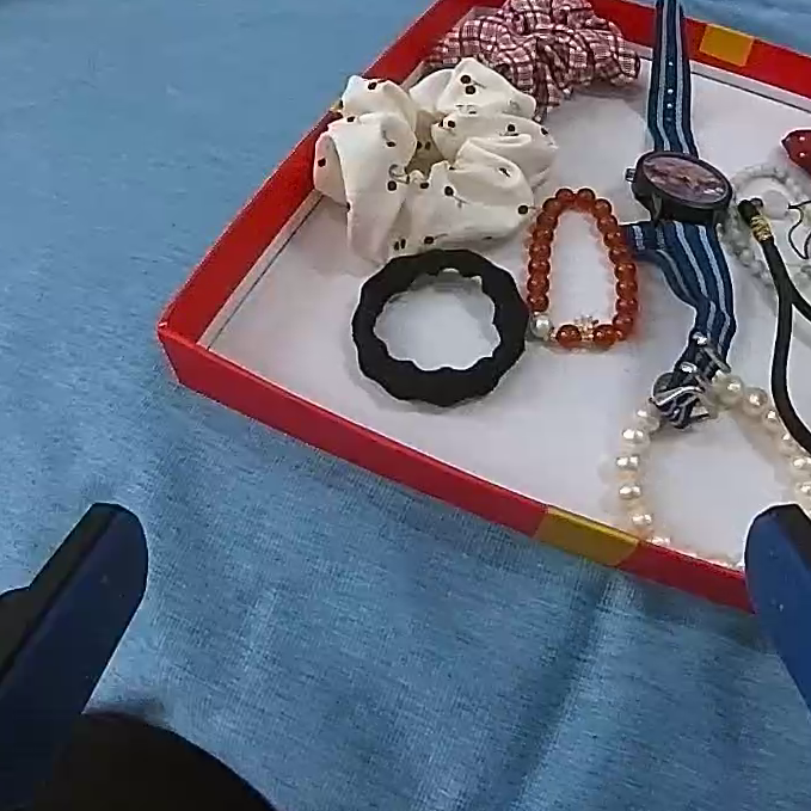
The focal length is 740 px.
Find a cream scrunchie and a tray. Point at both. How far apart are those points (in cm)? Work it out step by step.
Cream scrunchie: at (443, 160), depth ≈ 25.7 cm
Tray: at (258, 323), depth ≈ 23.8 cm
Offset in the image plane ≈ 8.4 cm
Depth offset = 25.7 - 23.8 = 1.9 cm
Distance = √(offset in the image plane² + depth offset²) = √(8.4² + 1.9²) = 8.6 cm
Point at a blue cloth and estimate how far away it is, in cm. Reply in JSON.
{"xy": [563, 765], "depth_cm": 16.2}
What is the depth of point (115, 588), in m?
0.094
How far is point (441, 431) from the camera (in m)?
0.216
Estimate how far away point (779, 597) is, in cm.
9.5
